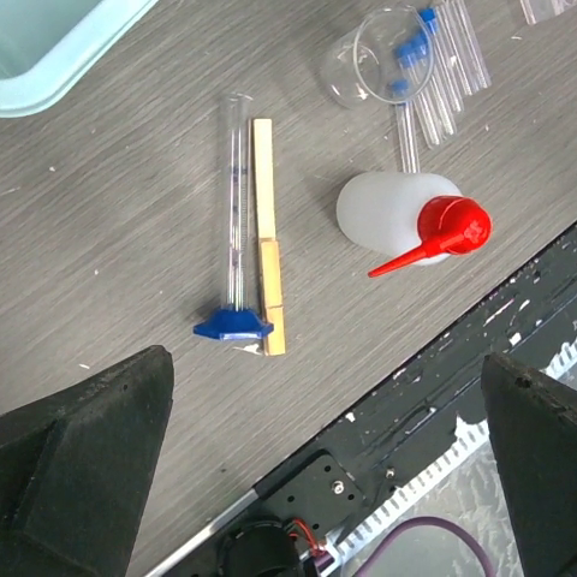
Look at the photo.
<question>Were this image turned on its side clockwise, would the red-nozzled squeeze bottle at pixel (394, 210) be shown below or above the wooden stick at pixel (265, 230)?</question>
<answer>below</answer>
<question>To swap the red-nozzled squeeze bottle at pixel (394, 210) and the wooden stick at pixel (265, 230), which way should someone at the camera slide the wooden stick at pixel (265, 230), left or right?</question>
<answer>right</answer>
